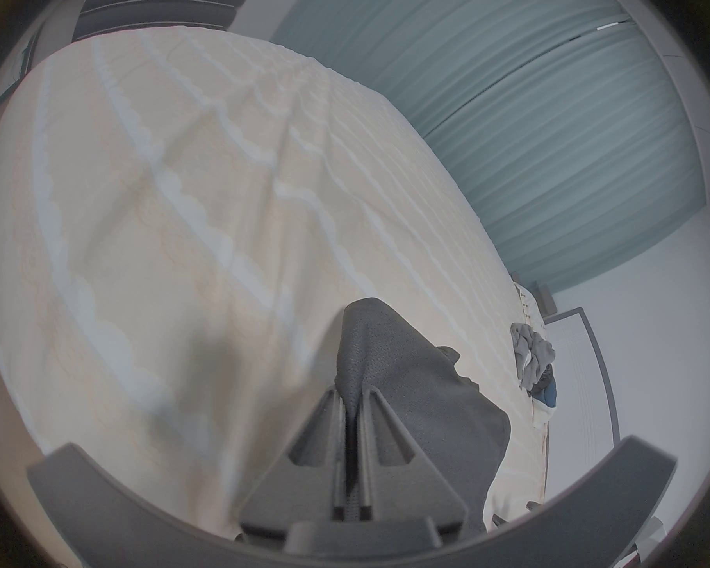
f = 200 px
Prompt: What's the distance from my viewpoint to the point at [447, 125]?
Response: 1.067 meters

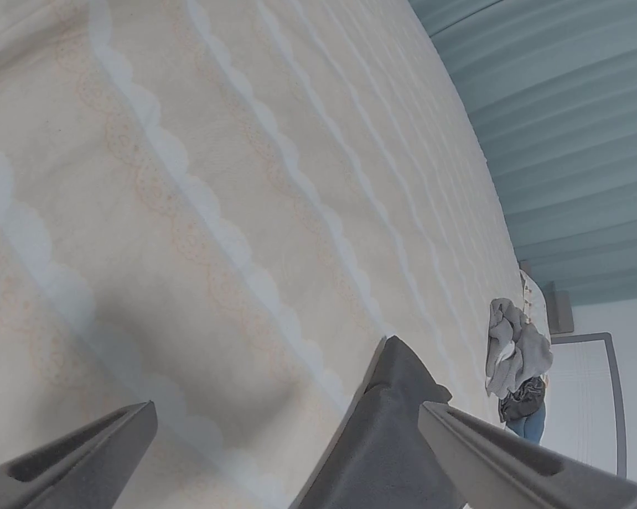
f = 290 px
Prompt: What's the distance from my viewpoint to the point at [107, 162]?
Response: 0.104 meters

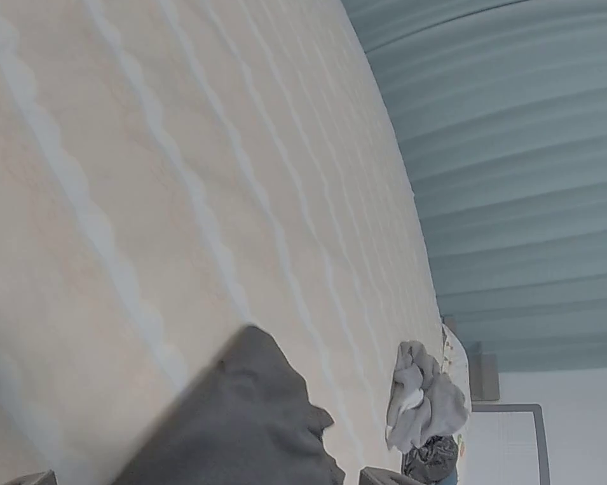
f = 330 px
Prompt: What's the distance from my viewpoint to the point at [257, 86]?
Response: 0.331 meters

